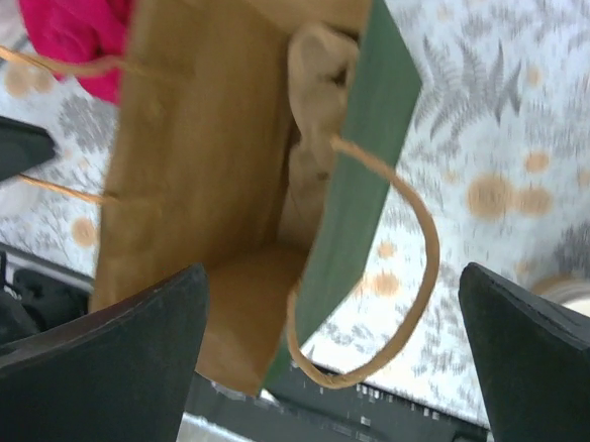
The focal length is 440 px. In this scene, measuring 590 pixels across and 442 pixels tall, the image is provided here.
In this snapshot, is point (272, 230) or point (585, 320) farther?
point (272, 230)

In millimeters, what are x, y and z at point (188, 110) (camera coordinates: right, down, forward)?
(-67, -70, 283)

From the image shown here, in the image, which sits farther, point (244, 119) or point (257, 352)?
point (244, 119)

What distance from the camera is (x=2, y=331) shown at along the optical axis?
0.49 m

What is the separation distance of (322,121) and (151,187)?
0.18 m

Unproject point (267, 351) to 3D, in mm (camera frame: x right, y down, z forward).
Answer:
(-15, 73, 246)

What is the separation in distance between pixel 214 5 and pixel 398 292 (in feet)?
1.08

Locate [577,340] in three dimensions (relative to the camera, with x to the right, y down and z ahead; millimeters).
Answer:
(53, 22, 77)

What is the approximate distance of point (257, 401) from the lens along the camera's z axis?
538 millimetres

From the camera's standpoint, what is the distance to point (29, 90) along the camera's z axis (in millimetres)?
604

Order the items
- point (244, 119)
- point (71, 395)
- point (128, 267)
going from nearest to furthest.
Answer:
point (71, 395) → point (128, 267) → point (244, 119)

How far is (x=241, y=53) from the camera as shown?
0.31m

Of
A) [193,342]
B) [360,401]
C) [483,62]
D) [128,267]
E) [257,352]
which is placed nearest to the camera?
[193,342]

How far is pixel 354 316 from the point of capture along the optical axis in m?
0.49

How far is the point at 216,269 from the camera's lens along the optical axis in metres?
0.36

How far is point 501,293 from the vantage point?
0.11m

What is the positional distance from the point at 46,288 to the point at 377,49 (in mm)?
582

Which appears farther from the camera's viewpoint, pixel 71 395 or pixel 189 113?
pixel 189 113

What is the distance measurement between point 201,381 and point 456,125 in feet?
1.41

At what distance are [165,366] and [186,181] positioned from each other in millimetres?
203

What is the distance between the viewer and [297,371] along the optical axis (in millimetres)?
517

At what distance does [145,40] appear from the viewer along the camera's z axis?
23.6cm

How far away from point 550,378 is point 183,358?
9.4 centimetres
